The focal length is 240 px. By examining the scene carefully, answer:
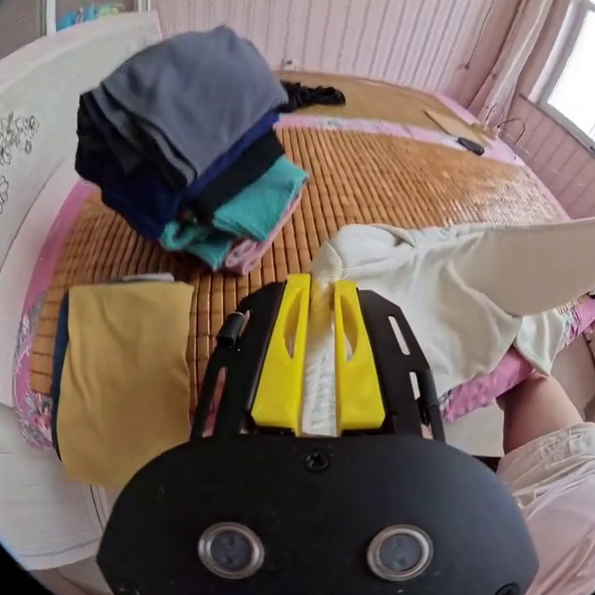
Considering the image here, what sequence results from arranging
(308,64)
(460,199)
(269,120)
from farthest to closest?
(308,64), (460,199), (269,120)

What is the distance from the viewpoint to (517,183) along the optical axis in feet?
2.172

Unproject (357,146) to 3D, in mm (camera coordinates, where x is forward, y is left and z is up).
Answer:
(618, -174, 459)

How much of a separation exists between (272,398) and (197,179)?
26.1 centimetres

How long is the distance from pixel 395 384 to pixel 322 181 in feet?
1.772

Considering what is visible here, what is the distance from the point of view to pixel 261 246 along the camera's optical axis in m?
0.405

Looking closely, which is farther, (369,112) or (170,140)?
(369,112)

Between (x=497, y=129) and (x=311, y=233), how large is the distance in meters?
1.454

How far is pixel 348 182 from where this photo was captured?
52.8cm

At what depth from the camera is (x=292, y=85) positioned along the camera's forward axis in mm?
730

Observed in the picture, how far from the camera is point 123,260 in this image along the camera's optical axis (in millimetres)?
395

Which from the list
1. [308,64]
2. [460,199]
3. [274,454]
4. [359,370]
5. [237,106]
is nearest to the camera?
[274,454]

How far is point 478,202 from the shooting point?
551 mm

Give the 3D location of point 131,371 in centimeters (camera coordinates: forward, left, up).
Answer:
(24.8, 20.4, -9.3)

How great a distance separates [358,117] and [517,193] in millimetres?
720

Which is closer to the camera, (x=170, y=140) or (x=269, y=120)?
(x=170, y=140)

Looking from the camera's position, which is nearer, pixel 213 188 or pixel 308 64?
pixel 213 188

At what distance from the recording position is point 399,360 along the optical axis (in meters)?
0.077

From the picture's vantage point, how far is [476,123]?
0.901 metres

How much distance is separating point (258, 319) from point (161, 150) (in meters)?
0.229

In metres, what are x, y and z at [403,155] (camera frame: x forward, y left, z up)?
(0.623, -0.332, 0.453)

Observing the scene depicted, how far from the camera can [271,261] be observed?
40.6 cm

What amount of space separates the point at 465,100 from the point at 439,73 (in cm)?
37.8
